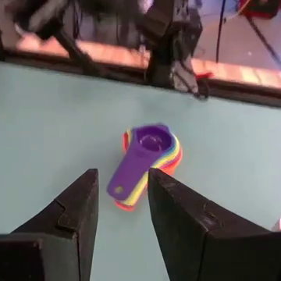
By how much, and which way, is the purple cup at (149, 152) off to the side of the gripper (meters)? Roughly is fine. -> Right 0.05 meters.
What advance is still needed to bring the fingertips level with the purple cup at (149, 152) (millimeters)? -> Roughly 210 millimeters.
